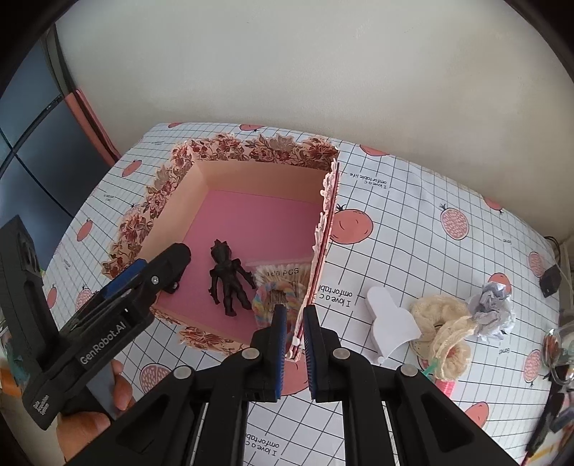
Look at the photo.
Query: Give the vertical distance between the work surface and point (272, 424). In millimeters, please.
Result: 0 mm
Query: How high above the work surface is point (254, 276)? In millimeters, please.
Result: 20 mm
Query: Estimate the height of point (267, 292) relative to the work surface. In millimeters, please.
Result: 37 mm
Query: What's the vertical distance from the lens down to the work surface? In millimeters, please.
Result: 271 mm
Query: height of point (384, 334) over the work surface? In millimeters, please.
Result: 22 mm
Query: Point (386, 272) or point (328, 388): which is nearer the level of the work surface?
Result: point (386, 272)
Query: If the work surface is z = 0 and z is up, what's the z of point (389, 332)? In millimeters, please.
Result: 23 mm
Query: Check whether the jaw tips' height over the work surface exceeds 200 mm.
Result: nope
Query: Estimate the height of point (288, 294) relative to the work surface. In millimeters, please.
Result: 37 mm
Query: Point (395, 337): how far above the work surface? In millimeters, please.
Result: 24 mm
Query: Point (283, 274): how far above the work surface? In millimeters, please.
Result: 28 mm
